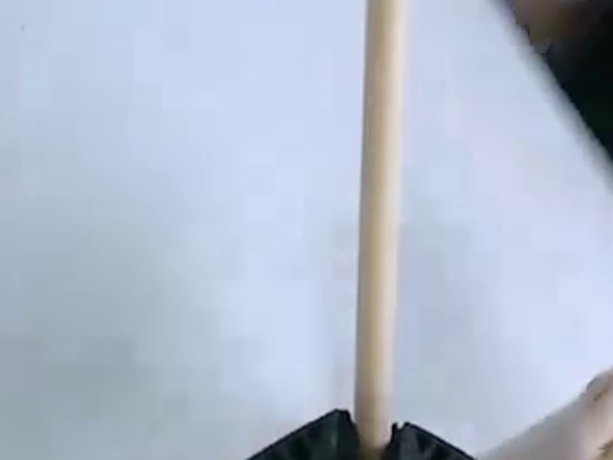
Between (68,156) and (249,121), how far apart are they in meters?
0.08

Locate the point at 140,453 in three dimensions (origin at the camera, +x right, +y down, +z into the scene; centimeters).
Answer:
(-5.8, 7.8, 28.3)

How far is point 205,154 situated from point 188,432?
0.385 ft

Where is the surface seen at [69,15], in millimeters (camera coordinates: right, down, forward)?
(-96, -87, 355)

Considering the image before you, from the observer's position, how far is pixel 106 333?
29.7 centimetres

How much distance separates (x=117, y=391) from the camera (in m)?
0.29

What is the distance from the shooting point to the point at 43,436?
10.87 inches

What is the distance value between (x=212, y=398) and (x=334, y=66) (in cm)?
17.6

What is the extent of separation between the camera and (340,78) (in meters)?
0.39

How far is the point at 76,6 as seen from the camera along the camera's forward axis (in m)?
0.36

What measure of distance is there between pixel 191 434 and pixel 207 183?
104 mm

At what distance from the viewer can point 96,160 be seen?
1.073 feet

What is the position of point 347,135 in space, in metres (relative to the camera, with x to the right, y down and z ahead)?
(0.019, -0.044, 0.376)

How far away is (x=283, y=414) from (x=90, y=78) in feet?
0.51

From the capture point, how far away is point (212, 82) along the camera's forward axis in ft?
1.19

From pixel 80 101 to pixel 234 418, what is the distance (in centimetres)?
14.0

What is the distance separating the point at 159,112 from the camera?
34.7cm

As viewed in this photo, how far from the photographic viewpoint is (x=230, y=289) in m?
0.32
